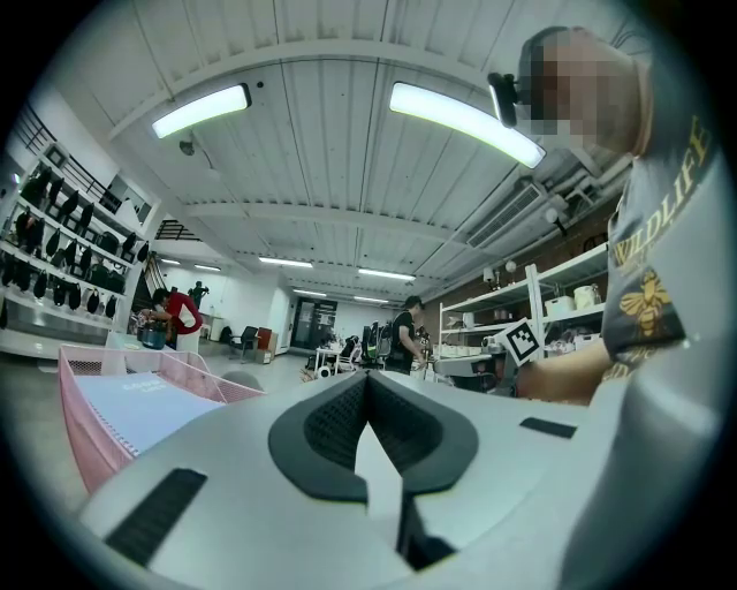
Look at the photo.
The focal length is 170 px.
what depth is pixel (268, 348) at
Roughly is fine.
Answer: ~4.7 m
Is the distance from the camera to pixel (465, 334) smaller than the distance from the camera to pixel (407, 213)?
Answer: nope
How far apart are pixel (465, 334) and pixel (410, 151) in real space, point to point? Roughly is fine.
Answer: ~3.4 m
